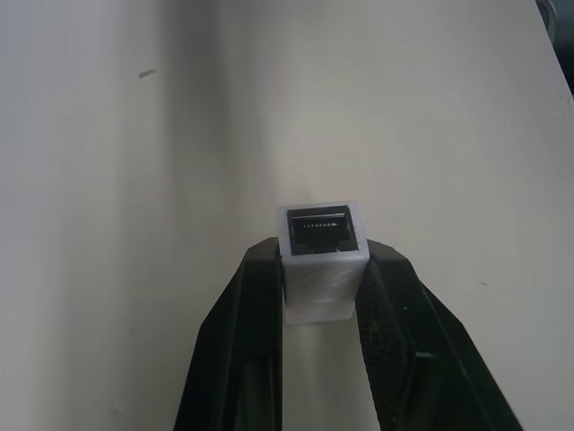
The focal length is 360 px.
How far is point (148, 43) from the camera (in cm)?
14.6
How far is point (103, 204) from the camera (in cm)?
12.4
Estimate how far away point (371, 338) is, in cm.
7.8
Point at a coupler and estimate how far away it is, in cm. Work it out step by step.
Position in the image: (321, 256)
Edges: (282, 265), (368, 259)
Apparent span = sqrt((368 - 282)^2 + (265 - 259)^2) = 86 px
Real span ≈ 2.0 cm
Distance = focal length * real span / apparent span = 360 * 2.0 / 86 = 8.4 cm
